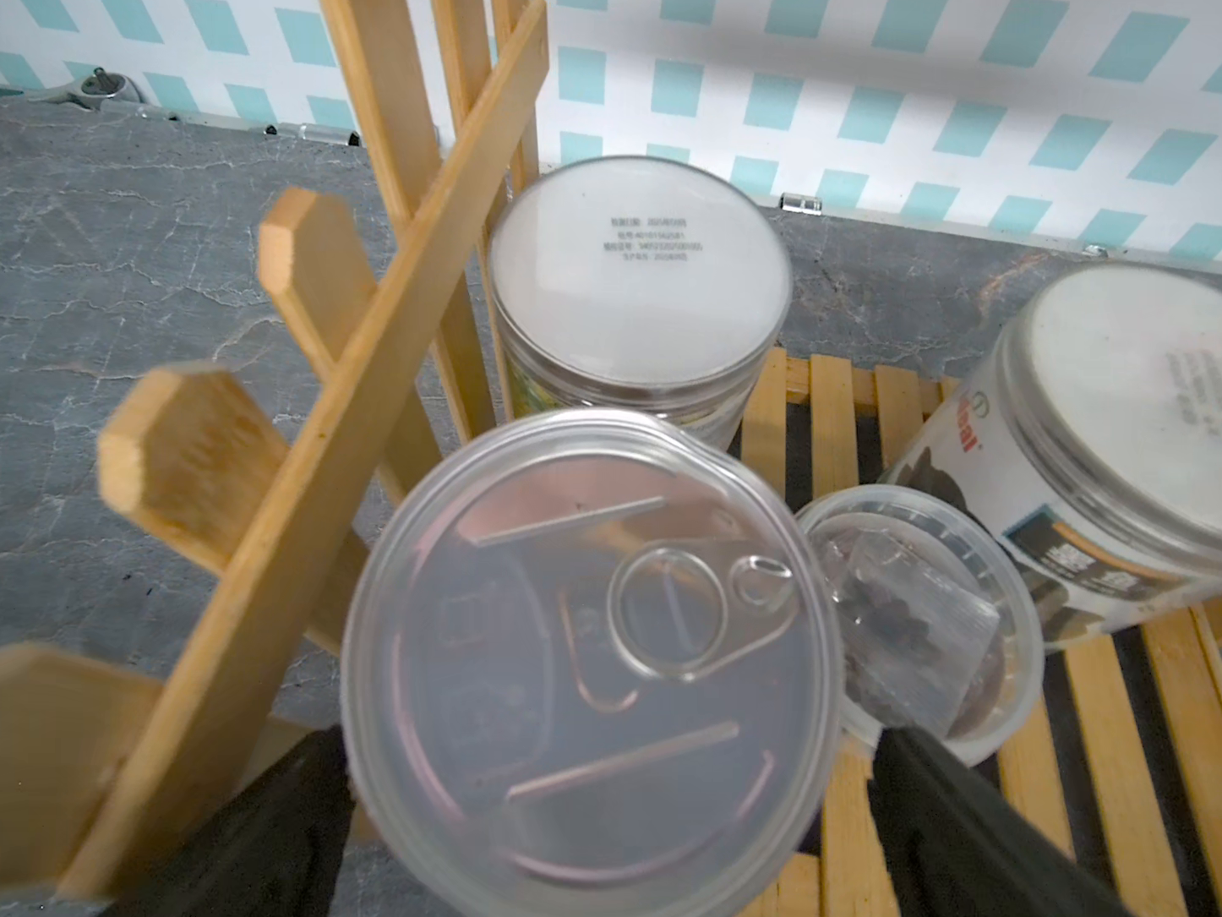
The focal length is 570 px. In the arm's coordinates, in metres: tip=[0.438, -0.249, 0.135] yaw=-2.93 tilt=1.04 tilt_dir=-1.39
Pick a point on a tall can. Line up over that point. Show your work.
Tall can: at (1168, 455)
Where the gripper would land: (605, 765)
Error right in the image ≈ 0.134 m
Error up in the image ≈ 0.061 m
Image right, in the arm's axes = (cos(yaw), sin(yaw)) = (cos(-2.93), sin(-2.93)) = (-0.978, -0.210)
Image up, in the arm's axes = (-sin(yaw), cos(yaw)) = (0.210, -0.978)
Move = error right × image right + error up × image up = 0.134 × (-0.978, -0.210) + 0.061 × (0.210, -0.978) = (-0.118, -0.088) m
Goal = tip + move = (0.438, -0.249) + (-0.118, -0.088) = (0.320, -0.337) m
Length of the move = √((-0.118)² + (-0.088)²) = 0.147 m
Lined up to begin with (within 0.02 m)? 0.147 ≥ 0.02, so no
